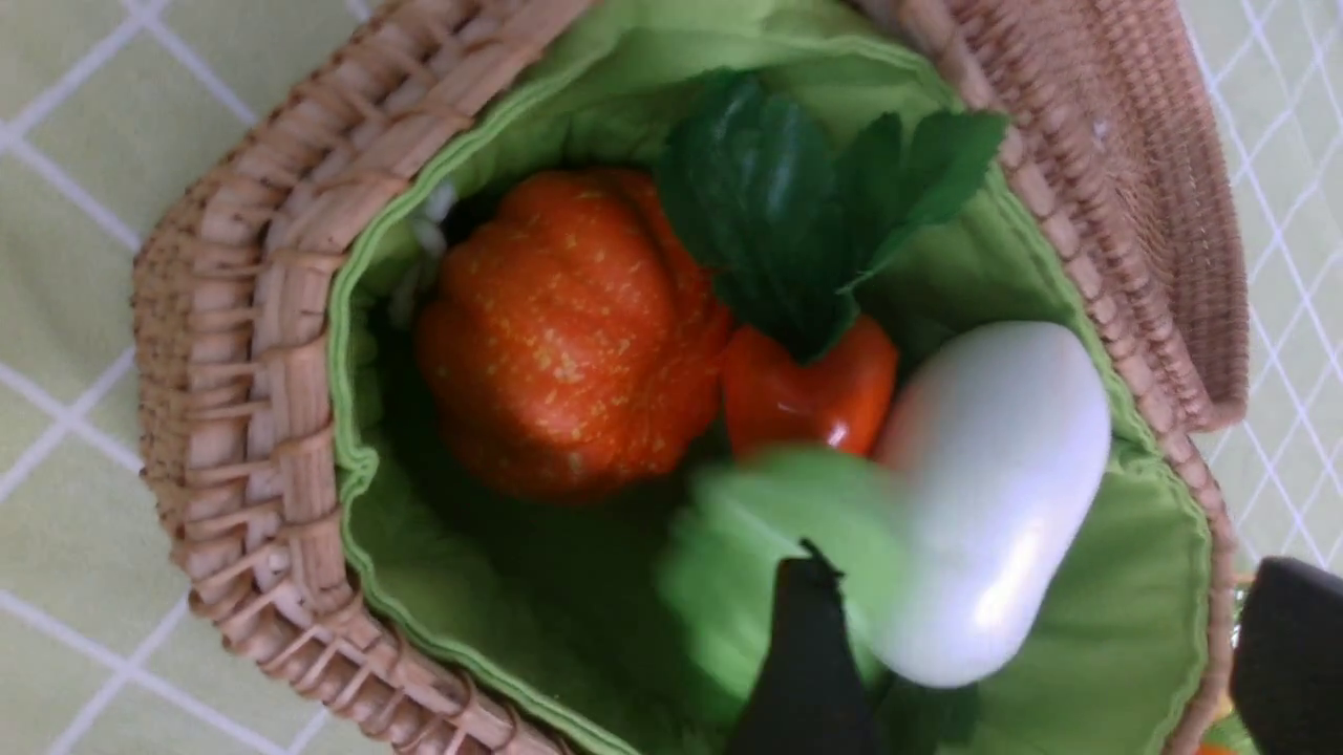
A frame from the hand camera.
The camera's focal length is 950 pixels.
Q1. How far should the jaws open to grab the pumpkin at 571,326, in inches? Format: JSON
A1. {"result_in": 2.7}

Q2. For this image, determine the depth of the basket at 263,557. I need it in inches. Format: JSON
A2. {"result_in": 5.1}

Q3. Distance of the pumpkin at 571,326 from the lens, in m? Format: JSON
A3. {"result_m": 0.193}

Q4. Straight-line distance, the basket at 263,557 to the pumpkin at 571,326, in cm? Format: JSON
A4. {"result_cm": 8.0}

